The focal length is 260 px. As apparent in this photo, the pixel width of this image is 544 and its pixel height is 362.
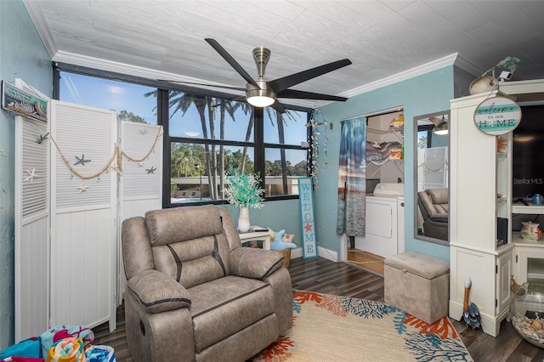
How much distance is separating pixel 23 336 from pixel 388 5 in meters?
3.24

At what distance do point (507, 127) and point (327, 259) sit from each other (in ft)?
9.33

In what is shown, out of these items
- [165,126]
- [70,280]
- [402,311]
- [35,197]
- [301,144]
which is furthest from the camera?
[301,144]

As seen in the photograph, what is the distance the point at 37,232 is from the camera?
5.95ft

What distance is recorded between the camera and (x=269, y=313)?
6.32 feet

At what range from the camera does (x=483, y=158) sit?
2258 millimetres

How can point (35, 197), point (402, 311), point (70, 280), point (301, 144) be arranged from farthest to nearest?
point (301, 144), point (402, 311), point (70, 280), point (35, 197)

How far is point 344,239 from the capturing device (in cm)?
399

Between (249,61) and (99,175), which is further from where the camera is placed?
(249,61)

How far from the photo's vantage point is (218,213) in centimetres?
255

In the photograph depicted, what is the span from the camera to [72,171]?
6.93 ft

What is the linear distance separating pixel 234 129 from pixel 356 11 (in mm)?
2202

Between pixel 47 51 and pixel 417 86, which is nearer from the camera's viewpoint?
pixel 47 51

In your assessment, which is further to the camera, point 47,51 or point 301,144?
point 301,144

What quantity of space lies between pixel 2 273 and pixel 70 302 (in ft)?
2.50

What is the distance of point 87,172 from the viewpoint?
2203mm

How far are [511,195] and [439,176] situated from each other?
60cm

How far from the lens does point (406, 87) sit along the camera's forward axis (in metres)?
3.07

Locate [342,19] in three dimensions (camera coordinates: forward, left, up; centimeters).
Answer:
(202, -54, 125)

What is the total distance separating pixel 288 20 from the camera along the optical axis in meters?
2.04

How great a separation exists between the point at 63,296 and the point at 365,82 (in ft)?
12.7

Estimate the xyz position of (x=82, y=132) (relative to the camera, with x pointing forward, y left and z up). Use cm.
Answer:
(216, 158, 40)

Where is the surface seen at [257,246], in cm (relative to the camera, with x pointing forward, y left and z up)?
(357, 20, -89)
